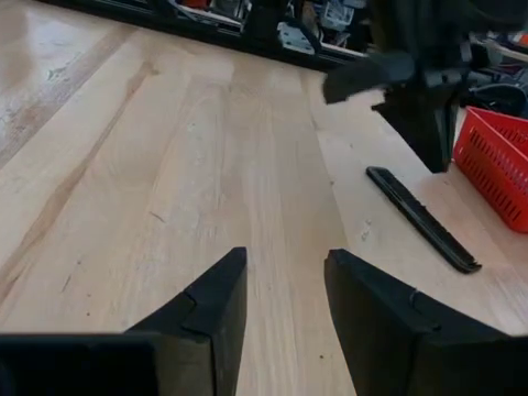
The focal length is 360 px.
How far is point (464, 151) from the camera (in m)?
0.39
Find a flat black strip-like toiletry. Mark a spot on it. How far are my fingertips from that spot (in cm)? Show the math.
Where the fingertips would meet: pixel (287, 263), depth ≈ 10.9 cm
Flat black strip-like toiletry: pixel (422, 218), depth ≈ 29.1 cm
Ahead = object depth - fingertip depth = 29.1 - 10.9 = 18.2 cm
Right of the fingertips ≈ 12.8 cm
Down from the fingertips ≈ -0.5 cm
Straight-line distance = √(ahead² + right² + down²) = √(18.2² + 12.8² + (-0.5)²) = 22.3 cm
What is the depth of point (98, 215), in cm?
21.7
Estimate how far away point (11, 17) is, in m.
0.43
